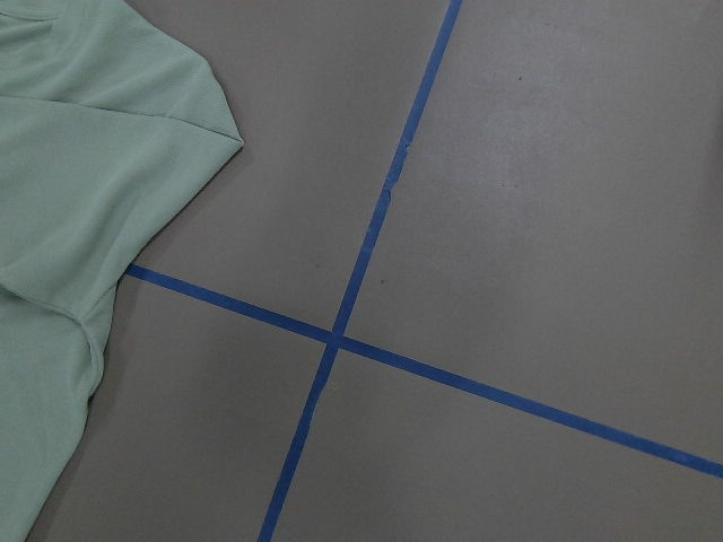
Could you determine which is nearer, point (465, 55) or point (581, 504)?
point (581, 504)

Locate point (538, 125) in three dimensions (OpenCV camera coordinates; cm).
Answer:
(14.9, -12.2, 44.5)

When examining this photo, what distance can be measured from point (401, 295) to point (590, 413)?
0.172 m

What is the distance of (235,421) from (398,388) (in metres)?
0.130

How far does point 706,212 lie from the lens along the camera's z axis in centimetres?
42.8

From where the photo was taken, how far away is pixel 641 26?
0.458 metres

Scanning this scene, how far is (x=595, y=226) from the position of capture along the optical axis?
42.9 centimetres

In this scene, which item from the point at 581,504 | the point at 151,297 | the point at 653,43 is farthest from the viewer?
the point at 653,43

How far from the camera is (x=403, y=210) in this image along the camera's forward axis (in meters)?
0.435

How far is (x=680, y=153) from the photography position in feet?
1.435

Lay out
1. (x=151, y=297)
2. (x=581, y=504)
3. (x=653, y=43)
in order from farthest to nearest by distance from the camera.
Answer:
(x=653, y=43), (x=151, y=297), (x=581, y=504)

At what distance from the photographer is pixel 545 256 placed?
0.426m

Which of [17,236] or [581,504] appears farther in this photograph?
[17,236]

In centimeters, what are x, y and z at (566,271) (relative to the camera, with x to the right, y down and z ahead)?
(16.5, 0.2, 42.3)

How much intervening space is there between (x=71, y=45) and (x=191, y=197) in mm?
186

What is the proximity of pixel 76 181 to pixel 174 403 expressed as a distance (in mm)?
206

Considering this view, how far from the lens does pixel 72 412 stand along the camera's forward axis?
1.343ft

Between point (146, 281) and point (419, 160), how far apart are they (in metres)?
0.249

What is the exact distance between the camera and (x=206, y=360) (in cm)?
41.7

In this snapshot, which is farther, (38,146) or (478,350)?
(38,146)

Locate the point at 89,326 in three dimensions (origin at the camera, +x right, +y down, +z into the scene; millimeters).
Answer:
(-216, 46, 414)

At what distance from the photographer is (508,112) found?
448 mm

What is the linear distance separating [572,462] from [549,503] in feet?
0.115
